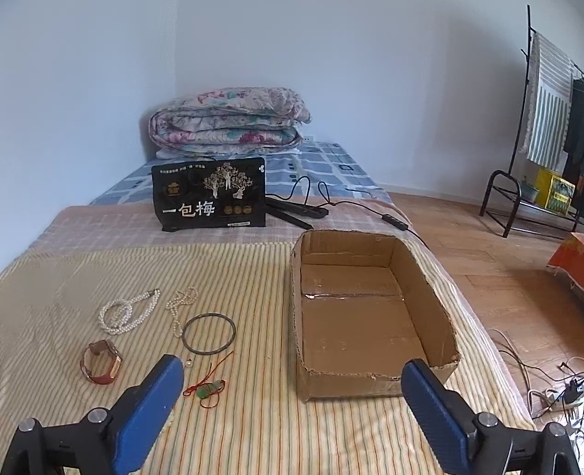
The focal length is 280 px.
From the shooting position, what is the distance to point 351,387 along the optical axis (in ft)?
0.766

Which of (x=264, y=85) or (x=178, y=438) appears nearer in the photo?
(x=178, y=438)

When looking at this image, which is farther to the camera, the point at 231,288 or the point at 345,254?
the point at 345,254

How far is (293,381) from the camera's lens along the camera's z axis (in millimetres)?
281

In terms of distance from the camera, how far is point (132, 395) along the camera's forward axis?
6.7 cm

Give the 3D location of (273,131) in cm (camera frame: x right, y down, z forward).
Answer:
(-8.3, -49.4, 125.8)

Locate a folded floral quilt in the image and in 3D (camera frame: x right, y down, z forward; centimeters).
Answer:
[227,117], at (-28.8, -55.3, 119.5)

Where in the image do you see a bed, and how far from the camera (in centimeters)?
(241, 440), 21.6 centimeters

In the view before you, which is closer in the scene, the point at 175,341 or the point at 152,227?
the point at 175,341

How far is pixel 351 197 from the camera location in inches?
32.80

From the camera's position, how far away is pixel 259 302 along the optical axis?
1.274ft

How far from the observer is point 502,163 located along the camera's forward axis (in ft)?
5.720

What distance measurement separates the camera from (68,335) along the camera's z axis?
0.977ft

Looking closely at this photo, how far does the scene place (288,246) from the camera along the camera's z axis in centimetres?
52.8

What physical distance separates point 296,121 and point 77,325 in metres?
1.169

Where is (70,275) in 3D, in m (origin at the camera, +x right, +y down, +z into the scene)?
(-0.420, 0.055, 0.417)

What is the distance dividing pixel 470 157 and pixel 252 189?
1.902 m

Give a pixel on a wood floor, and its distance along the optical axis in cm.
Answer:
(518, 269), 113.2 cm

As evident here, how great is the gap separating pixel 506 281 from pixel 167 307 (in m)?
1.357

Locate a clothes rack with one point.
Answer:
(563,132)

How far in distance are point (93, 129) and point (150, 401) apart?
1064mm
